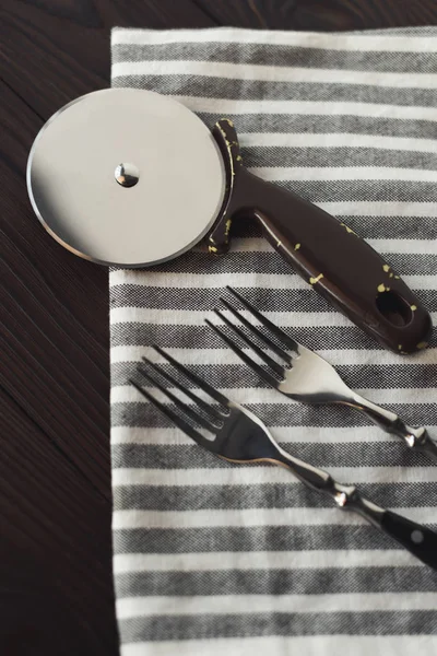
Input: From the camera, how far is the fork tine @ (185, 390)?
Output: Roughly 531 millimeters from the viewpoint.
Input: Need the fork tine @ (185, 390)'s length.
Output: It comes to about 48 millimeters.
Input: From end to end, how long is the pizza cutter?
Output: It comes to about 212 millimeters.
Input: The length of the brown pizza cutter handle @ (323, 255) is what?
Output: It measures roughly 144 millimeters.
